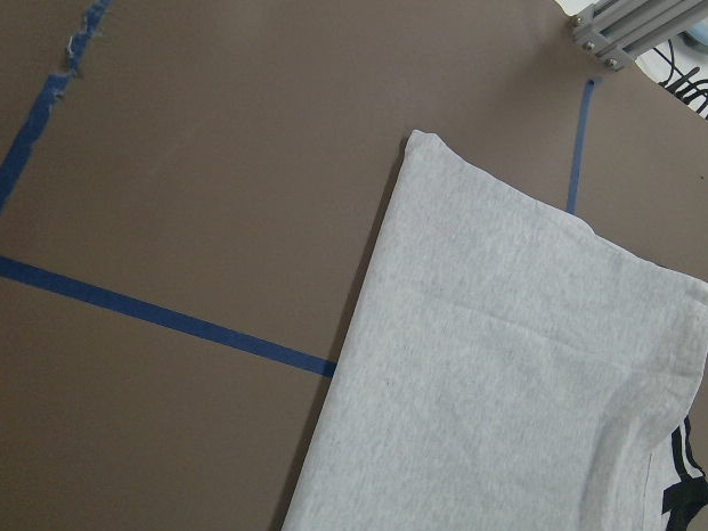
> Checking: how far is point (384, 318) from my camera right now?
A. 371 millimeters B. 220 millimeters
A
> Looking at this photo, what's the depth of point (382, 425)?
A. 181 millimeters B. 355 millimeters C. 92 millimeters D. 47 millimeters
B
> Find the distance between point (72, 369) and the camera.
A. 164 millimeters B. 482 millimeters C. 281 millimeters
C
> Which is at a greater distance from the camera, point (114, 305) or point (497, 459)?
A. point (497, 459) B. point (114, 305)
A
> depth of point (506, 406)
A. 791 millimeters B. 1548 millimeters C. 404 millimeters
C
